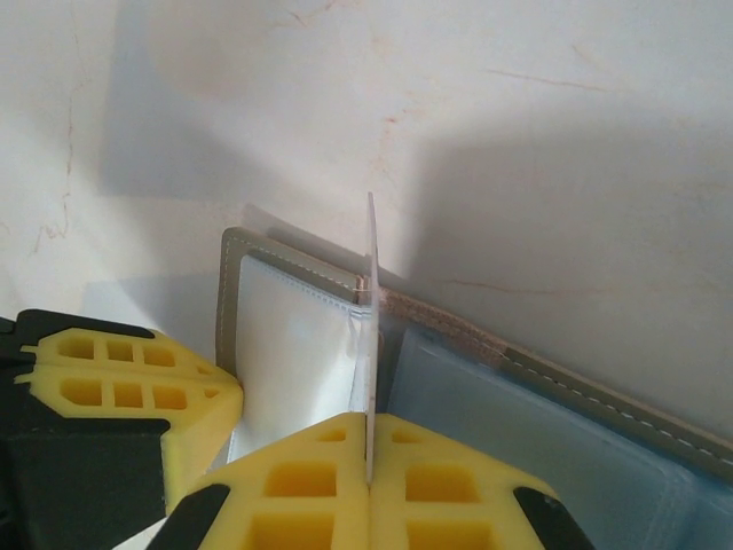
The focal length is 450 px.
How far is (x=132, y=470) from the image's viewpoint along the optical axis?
11.8 cm

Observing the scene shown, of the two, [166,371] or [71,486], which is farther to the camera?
[166,371]

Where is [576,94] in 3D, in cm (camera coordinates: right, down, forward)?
(4.2, -3.6, 8.9)

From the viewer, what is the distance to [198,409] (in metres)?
0.135

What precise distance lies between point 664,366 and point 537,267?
0.097 ft

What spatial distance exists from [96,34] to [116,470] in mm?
224

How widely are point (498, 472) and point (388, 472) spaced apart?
0.017 metres

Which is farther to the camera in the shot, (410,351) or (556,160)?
(410,351)

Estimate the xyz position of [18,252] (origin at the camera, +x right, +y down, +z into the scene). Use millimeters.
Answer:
(-274, -18, 354)

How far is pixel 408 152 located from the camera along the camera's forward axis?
11.5 centimetres

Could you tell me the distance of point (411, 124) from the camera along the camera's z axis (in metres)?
0.114

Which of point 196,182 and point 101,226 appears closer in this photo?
point 196,182

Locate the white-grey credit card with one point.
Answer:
(372, 332)

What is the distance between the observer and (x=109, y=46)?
0.223 metres

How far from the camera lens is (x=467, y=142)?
4.12 inches

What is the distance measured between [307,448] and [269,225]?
0.305 ft

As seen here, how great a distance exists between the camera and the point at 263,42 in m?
0.148

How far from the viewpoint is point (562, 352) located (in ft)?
0.309
